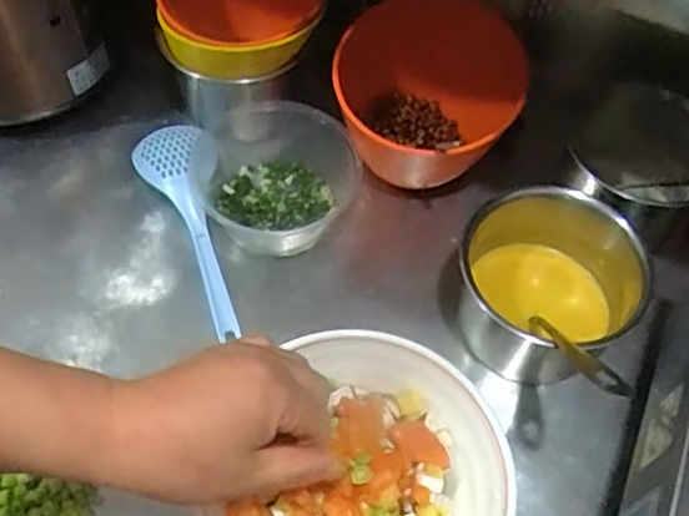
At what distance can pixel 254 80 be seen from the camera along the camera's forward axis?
627mm

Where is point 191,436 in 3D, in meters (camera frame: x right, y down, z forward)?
(-0.073, 0.086, 0.344)

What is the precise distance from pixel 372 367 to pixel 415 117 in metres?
0.29

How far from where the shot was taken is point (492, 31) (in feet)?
2.36

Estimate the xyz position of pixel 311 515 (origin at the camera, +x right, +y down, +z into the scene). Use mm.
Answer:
(-20, 158, 438)

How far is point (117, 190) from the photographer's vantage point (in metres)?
0.65

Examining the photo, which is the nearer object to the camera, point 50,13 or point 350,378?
point 350,378

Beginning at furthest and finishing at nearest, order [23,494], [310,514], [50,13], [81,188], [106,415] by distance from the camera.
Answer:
1. [81,188]
2. [50,13]
3. [23,494]
4. [310,514]
5. [106,415]

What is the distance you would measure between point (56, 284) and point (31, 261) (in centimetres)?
4.2

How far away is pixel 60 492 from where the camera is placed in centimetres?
49.1

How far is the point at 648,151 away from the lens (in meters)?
0.66

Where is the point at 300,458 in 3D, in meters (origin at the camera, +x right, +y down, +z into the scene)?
(-0.023, 0.104, 0.373)

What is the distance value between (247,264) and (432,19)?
302mm

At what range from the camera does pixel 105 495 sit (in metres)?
0.50

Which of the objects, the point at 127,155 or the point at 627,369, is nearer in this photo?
the point at 627,369

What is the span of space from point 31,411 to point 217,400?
8.4 centimetres

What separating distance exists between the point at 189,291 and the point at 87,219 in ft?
0.38

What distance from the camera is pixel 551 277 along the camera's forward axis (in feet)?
1.93

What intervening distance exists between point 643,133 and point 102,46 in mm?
493

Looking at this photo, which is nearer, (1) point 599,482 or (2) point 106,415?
(2) point 106,415

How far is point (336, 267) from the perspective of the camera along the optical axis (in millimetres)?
625

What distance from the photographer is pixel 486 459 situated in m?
0.46

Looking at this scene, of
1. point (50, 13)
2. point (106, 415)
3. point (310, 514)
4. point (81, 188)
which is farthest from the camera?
point (81, 188)
